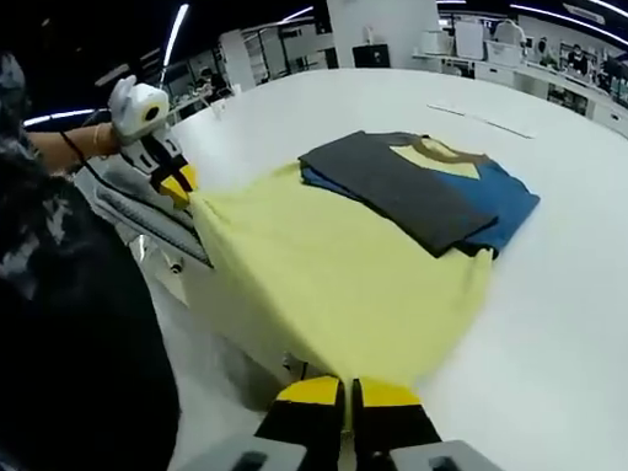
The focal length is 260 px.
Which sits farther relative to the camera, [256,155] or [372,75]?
[372,75]

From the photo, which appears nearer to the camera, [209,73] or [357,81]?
[357,81]

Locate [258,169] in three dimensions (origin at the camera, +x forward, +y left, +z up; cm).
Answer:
(46.2, 10.3, 12.2)

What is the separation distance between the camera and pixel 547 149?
0.33 metres

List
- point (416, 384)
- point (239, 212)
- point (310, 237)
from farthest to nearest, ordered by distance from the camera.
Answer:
1. point (239, 212)
2. point (310, 237)
3. point (416, 384)

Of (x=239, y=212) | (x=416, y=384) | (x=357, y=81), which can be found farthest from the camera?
(x=357, y=81)

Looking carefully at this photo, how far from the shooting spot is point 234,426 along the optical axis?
155mm

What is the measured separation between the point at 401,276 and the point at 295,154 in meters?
0.34

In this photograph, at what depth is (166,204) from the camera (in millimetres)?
311

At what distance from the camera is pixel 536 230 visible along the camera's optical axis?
210 mm

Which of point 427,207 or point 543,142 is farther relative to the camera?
point 543,142

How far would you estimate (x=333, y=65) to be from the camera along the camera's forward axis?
10.384 feet

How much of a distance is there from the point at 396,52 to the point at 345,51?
733 mm

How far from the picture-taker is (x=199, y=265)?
253 millimetres

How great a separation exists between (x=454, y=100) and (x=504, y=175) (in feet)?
1.47

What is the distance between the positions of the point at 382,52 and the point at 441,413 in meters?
3.10

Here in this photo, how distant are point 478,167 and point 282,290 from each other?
313 mm

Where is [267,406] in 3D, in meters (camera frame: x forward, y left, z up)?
(0.163, 0.039, -0.127)

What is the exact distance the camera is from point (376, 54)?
7.472 ft

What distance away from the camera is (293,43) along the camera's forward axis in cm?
523.6

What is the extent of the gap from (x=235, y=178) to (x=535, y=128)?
0.67 meters

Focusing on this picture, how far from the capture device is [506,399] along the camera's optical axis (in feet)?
0.38

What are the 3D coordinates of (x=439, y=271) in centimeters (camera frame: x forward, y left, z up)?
(20.7, -10.9, -3.0)
